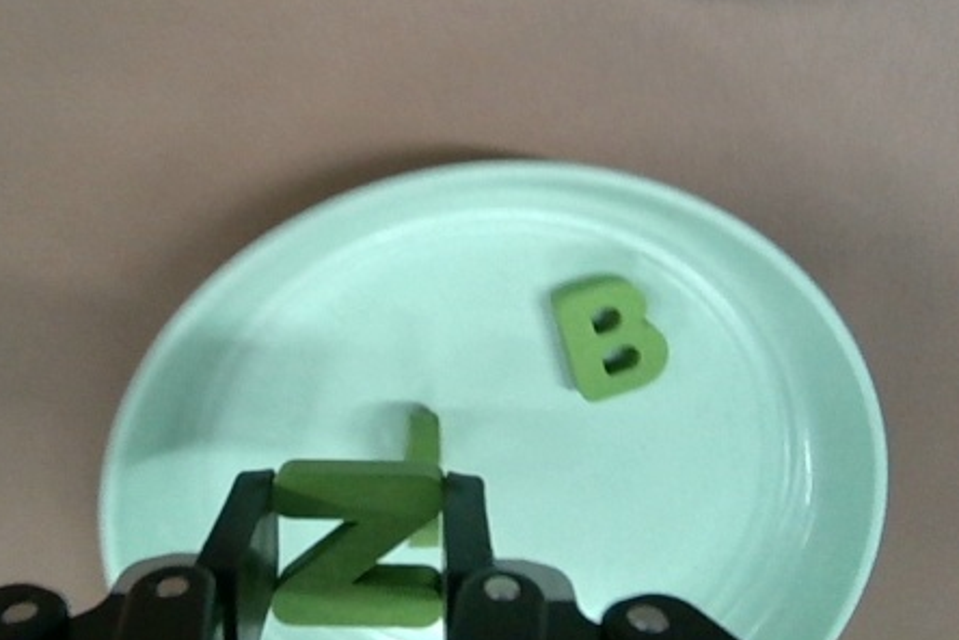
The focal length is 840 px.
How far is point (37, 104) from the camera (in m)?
0.201
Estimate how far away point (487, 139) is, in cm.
20.9
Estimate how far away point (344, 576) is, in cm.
14.6
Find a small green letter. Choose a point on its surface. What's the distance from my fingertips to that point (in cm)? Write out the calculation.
Where the fingertips would meet: pixel (358, 546), depth ≈ 16.4 cm
Small green letter: pixel (616, 351), depth ≈ 21.6 cm
Ahead = object depth − fingertip depth = 21.6 − 16.4 = 5.2 cm
Right of the fingertips ≈ 6.3 cm
Down from the fingertips ≈ -3.1 cm
Distance = √(ahead² + right² + down²) = √(5.2² + 6.3² + (-3.1)²) = 8.7 cm
